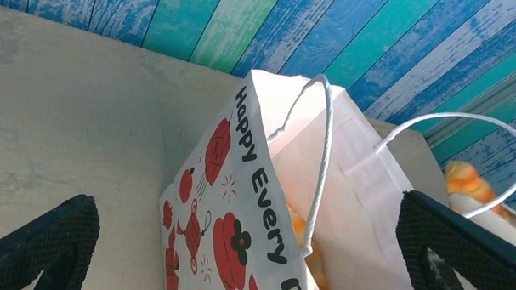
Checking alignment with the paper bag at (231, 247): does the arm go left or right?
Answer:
Left, judging by the image.
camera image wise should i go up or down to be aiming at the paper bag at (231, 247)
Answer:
Needs to go down.
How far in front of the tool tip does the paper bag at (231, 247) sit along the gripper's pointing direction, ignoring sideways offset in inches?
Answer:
That'd be 4.0 in.
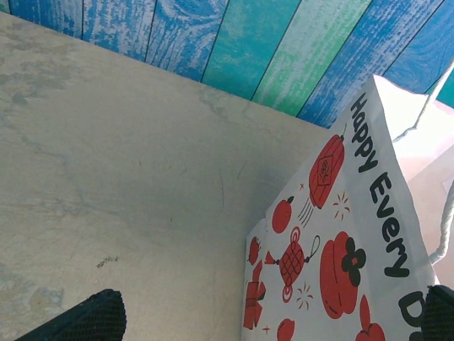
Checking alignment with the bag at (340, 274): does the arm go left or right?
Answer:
Right, judging by the image.
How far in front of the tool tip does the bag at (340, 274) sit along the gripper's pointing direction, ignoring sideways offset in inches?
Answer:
That'd be 3.8 in.
